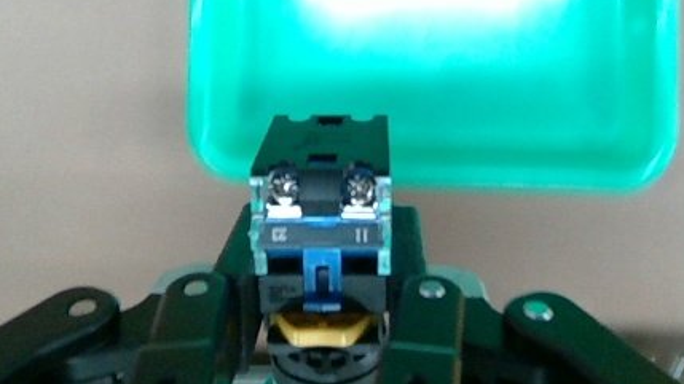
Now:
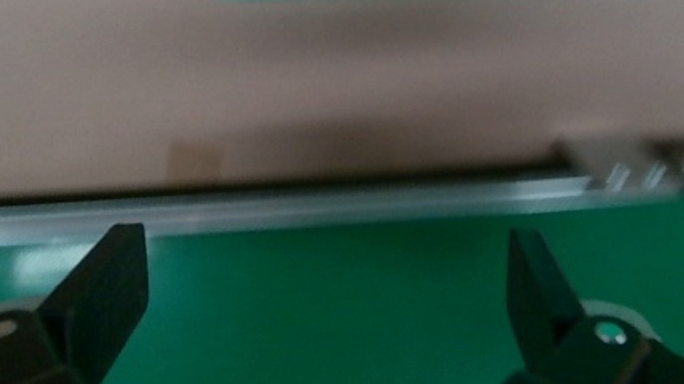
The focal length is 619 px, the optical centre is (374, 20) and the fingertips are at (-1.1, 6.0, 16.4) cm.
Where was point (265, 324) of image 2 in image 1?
out of view
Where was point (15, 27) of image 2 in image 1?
[38, 195]
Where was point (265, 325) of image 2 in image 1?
out of view
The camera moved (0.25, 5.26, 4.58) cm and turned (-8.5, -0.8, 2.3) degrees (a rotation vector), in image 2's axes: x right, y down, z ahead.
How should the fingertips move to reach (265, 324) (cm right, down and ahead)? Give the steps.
Same point in image 1: out of view, so can't triangulate
Estimated depth ~ 26.3 cm
Right of the camera = (x - centre x) * depth / focal length = (265 - 374) * 26.3 / 619 = -4.6 cm
Down from the camera = (y - centre y) * depth / focal length = (324 - 20) * 26.3 / 619 = 12.9 cm
From the fingertips = (right, down, depth) - fingertips = (-4.6, 12.9, 26.3) - (-1.1, 6.0, 16.4) = (-3.5, 6.9, 9.9) cm
If I closed now, would that point be between the fingertips? no
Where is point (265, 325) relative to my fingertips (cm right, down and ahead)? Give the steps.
Same point in image 1: out of view, so can't triangulate
Estimated depth ~ 26.3 cm
Right of the camera ~ -4.7 cm
Down from the camera ~ 13.1 cm
From the fingertips = (right, down, depth) - fingertips = (-4.7, 13.1, 26.3) - (-1.1, 6.0, 16.4) = (-3.6, 7.1, 9.9) cm
If I closed now, would that point be between the fingertips? no
